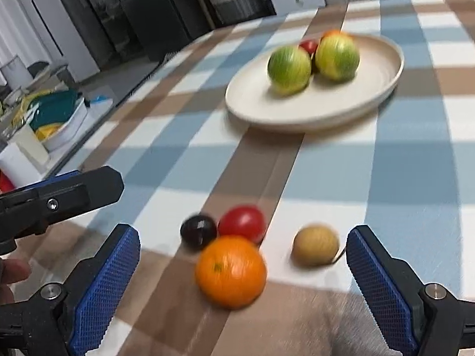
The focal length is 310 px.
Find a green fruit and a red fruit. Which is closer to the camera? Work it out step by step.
Green fruit: pixel (288, 64), depth ~ 30.5 cm
Red fruit: pixel (243, 219), depth ~ 18.9 cm
Comparison: 18.9 < 30.5
Closer: red fruit
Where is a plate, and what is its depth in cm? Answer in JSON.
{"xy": [385, 60], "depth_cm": 30.7}
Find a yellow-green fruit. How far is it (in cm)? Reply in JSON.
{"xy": [338, 53], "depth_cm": 28.9}
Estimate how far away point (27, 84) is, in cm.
133.5
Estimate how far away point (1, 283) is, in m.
0.130
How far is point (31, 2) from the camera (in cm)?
255.5
